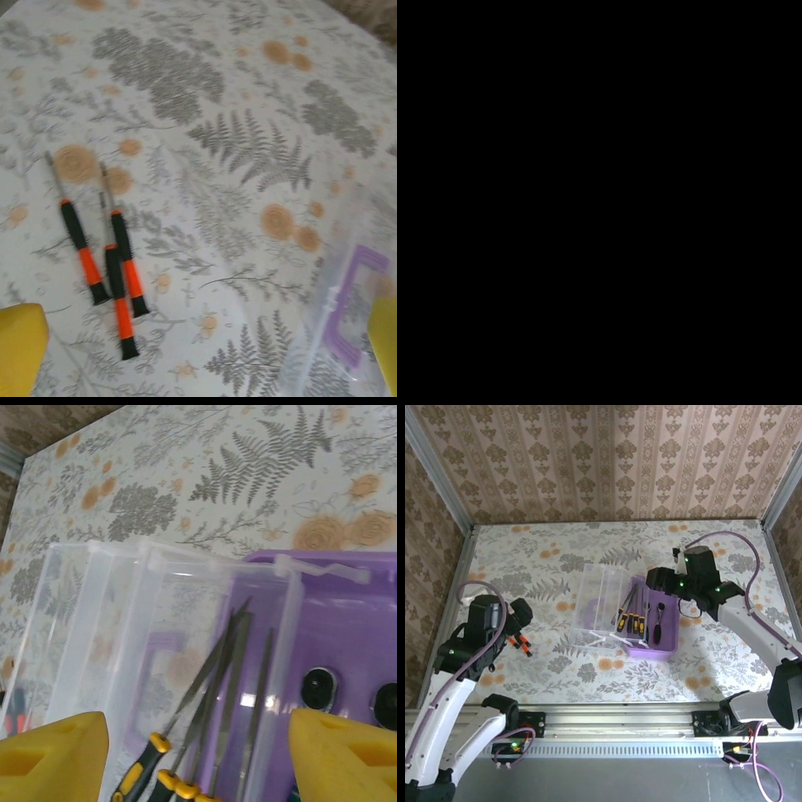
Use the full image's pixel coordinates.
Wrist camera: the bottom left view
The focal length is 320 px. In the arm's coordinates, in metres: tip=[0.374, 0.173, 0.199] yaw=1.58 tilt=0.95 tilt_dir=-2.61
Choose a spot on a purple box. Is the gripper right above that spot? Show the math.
Purple box: pixel (390, 620)
Spot straight below the gripper: (340, 720)
Gap right in the picture ≈ 0.045 m
Gap up in the picture ≈ 0.066 m
Picture right, in the arm's axes = (cos(yaw), sin(yaw)) = (cos(1.58), sin(1.58)) = (-0.009, 1.000)
Picture up, in the arm's axes = (-sin(yaw), cos(yaw)) = (-1.000, -0.009)
Move = gap right · picture right + gap up · picture up = 0.045 · (-0.009, 1.000) + 0.066 · (-1.000, -0.009) = (-0.066, 0.044) m
Goal = tip + move = (0.374, 0.173) + (-0.066, 0.044) = (0.308, 0.217) m
Length of the move = √((-0.066)² + 0.044²) = 0.079 m
Lined up (within 0.02 m)? 0.079 ≥ 0.02, so no
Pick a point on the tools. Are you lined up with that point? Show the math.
Tools: pixel (216, 679)
Spot straight below the gripper: (340, 720)
Gap right in the picture ≈ -0.056 m
Gap up in the picture ≈ 0.027 m
Picture right, in the arm's axes = (cos(yaw), sin(yaw)) = (cos(1.58), sin(1.58)) = (-0.009, 1.000)
Picture up, in the arm's axes = (-sin(yaw), cos(yaw)) = (-1.000, -0.009)
Move = gap right · picture right + gap up · picture up = -0.056 · (-0.009, 1.000) + 0.027 · (-1.000, -0.009) = (-0.026, -0.056) m
Goal = tip + move = (0.374, 0.173) + (-0.026, -0.056) = (0.348, 0.117) m
Length of the move = √((-0.026)² + (-0.056)²) = 0.062 m
Lined up (within 0.02 m)? 0.062 ≥ 0.02, so no
